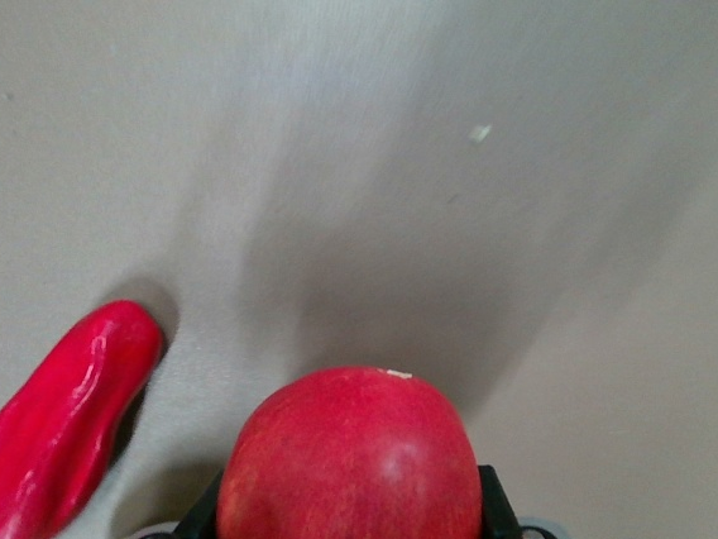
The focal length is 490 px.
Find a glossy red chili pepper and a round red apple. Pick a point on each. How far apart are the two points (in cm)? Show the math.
Glossy red chili pepper: pixel (60, 424), depth ≈ 14.8 cm
Round red apple: pixel (352, 491), depth ≈ 11.9 cm
Offset across the image ≈ 9.2 cm
Depth offset = 14.8 - 11.9 = 2.9 cm
Total distance = √(offset across the image² + depth offset²) = √(9.2² + 2.9²) = 9.6 cm
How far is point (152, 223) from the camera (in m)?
0.17
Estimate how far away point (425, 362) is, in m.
0.19
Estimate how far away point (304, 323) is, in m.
0.18
